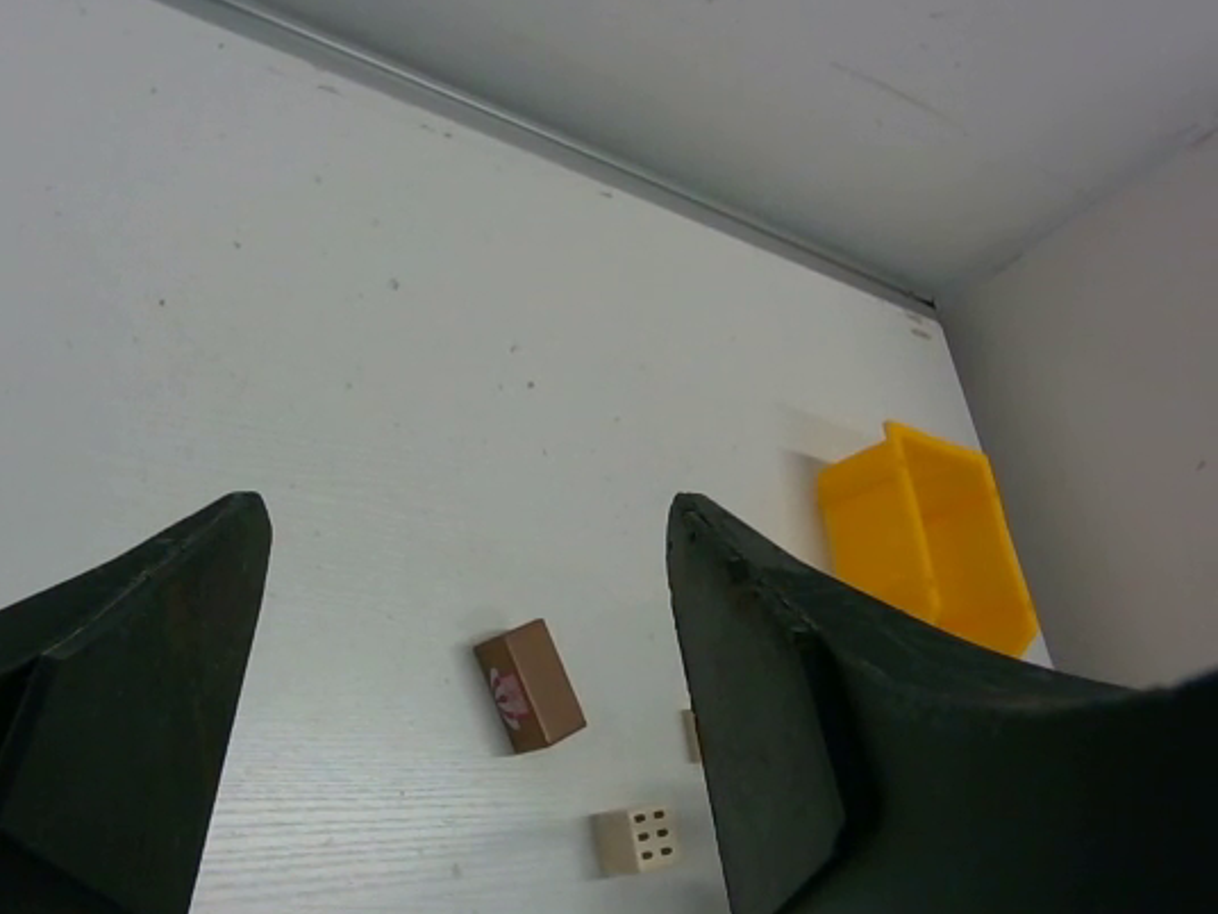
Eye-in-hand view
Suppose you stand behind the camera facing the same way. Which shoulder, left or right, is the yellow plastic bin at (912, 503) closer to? Right
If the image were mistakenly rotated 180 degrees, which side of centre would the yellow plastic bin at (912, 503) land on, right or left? Left
